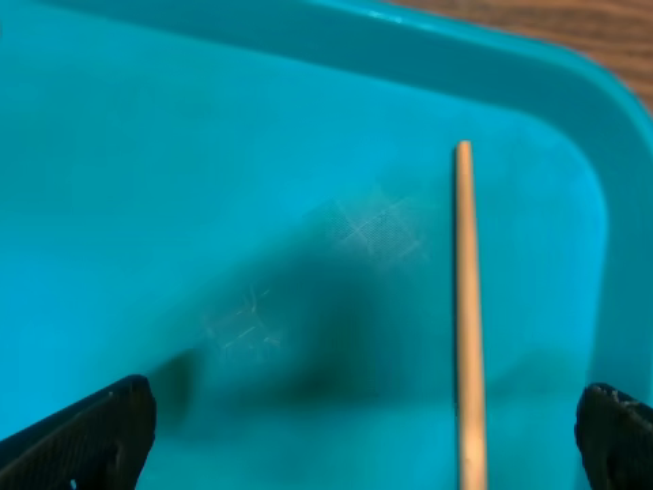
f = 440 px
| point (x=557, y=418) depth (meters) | 0.127 |
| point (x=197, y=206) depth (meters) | 0.133 |
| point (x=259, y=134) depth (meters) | 0.135 |
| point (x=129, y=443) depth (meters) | 0.091 |
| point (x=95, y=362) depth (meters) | 0.128 |
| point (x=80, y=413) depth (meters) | 0.078 |
